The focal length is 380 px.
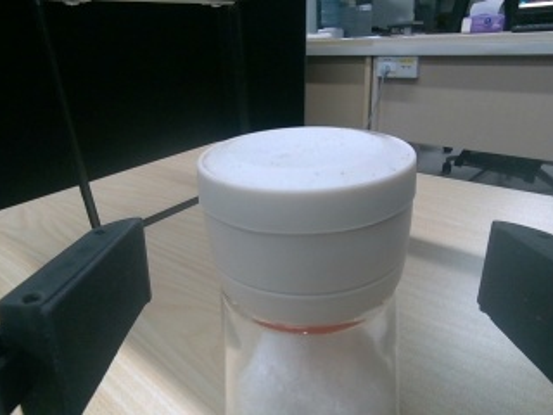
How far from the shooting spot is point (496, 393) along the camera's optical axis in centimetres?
16.9

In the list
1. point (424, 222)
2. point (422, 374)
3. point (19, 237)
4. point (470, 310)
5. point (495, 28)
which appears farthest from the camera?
point (495, 28)

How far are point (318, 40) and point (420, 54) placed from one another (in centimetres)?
47.9

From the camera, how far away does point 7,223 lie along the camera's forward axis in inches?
15.95

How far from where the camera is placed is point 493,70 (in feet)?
4.208

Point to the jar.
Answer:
(308, 185)

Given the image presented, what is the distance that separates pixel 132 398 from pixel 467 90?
58.81 inches

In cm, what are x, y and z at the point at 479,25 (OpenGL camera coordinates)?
(85.5, 76.8, -156.9)

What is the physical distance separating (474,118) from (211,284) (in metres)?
1.396

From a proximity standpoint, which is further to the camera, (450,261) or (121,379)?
(450,261)

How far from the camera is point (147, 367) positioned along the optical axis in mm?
208

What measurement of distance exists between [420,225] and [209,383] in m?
0.216

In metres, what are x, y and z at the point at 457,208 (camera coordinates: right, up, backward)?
(0.168, -0.001, -0.349)

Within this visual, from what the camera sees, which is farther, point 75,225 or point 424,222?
point 75,225

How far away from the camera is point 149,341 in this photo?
0.745 ft

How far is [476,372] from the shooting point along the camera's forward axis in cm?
18.0

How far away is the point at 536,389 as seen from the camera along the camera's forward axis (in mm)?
170

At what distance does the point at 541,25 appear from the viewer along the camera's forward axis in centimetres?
130.6
